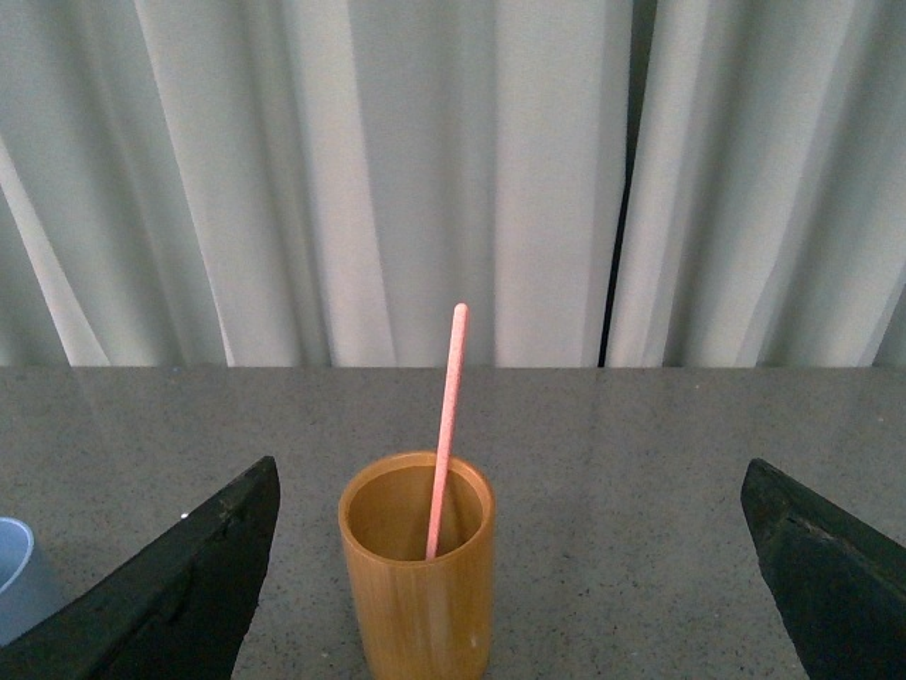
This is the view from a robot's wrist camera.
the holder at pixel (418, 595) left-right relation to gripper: left
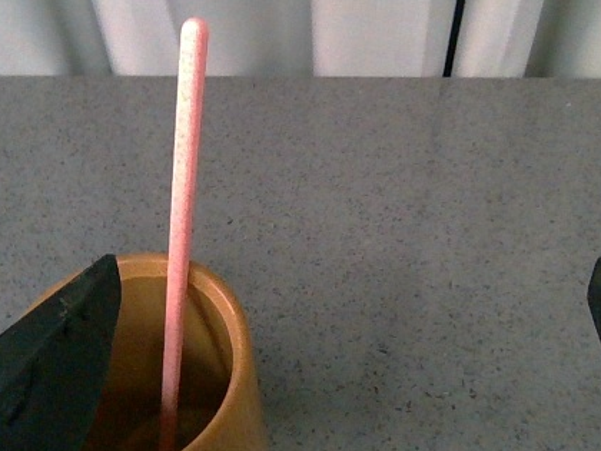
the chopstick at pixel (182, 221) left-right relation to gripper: left
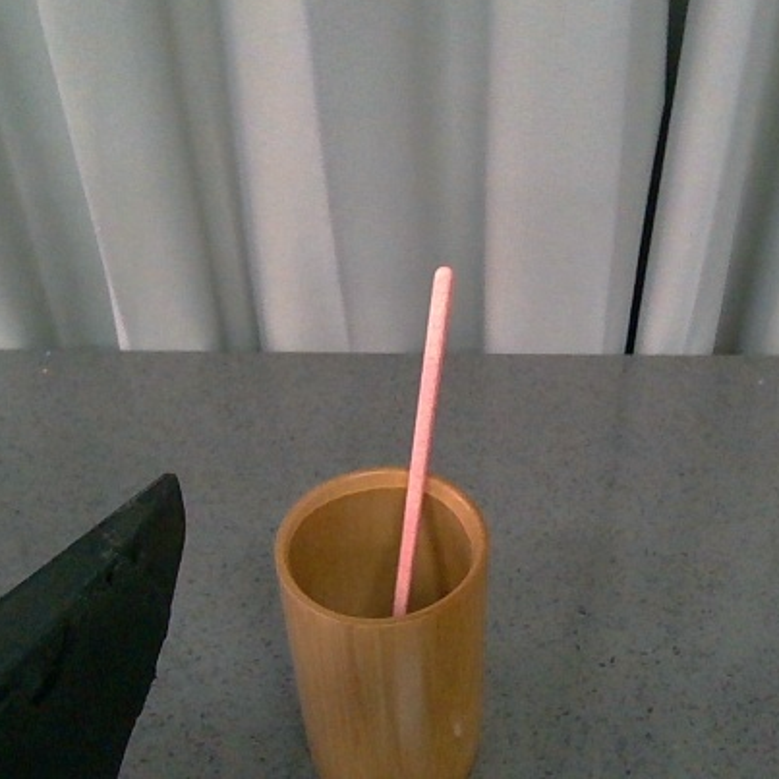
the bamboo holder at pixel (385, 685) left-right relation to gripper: left
